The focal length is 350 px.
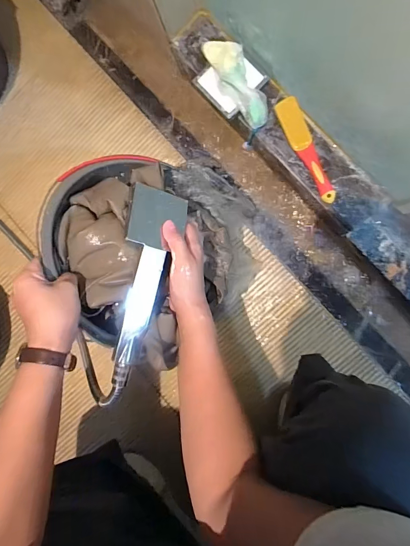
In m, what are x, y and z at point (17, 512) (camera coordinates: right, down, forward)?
(-0.162, 0.206, 0.298)

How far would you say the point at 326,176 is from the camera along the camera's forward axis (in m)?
0.525

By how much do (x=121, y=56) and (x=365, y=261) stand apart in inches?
23.93

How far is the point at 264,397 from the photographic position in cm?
63.3

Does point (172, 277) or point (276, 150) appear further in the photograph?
point (276, 150)

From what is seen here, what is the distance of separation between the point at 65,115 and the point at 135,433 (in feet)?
2.124

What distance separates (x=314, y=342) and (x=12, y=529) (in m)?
0.507

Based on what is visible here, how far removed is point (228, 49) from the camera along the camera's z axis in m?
0.521

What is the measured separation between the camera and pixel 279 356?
2.094ft

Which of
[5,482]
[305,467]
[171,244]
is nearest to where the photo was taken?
[5,482]

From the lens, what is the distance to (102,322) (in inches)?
17.83

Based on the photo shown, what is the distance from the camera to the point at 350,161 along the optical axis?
52.5cm

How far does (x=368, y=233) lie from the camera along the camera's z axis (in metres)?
0.584

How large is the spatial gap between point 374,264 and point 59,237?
492 mm

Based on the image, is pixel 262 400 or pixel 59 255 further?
pixel 262 400

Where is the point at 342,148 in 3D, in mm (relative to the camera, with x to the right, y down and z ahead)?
(207, -188, 523)

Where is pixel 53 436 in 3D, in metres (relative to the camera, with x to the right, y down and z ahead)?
(-0.154, 0.166, 0.351)

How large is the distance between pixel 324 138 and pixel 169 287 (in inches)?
13.13

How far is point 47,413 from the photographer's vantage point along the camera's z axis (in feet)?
1.118

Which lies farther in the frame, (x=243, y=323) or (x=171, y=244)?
(x=243, y=323)

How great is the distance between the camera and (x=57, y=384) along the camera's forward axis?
1.161 ft

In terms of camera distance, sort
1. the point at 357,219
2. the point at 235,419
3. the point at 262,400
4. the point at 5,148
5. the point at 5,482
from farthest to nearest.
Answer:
1. the point at 5,148
2. the point at 262,400
3. the point at 357,219
4. the point at 235,419
5. the point at 5,482

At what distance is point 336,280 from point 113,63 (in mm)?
604
